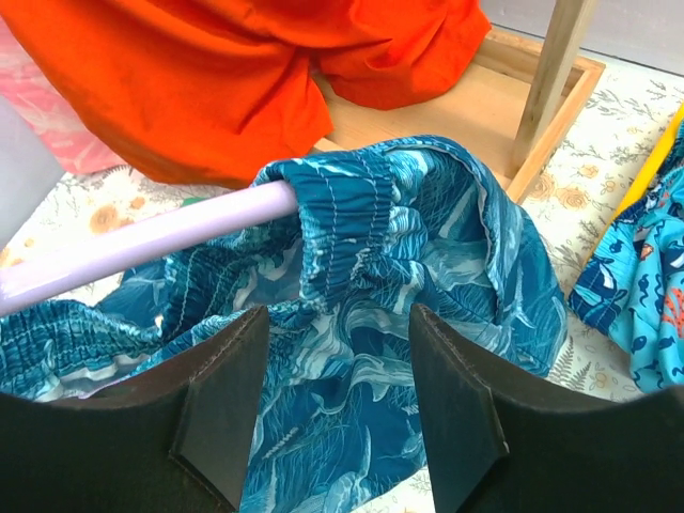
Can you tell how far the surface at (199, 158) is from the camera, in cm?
Approximately 46.9 cm
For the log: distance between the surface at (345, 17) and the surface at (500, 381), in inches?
Approximately 19.0 in
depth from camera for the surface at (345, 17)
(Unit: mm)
Approximately 463 mm
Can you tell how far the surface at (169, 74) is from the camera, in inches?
Approximately 16.7 in
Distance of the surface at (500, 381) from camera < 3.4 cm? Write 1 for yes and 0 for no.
0
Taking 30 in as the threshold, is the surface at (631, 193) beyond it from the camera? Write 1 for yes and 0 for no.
0
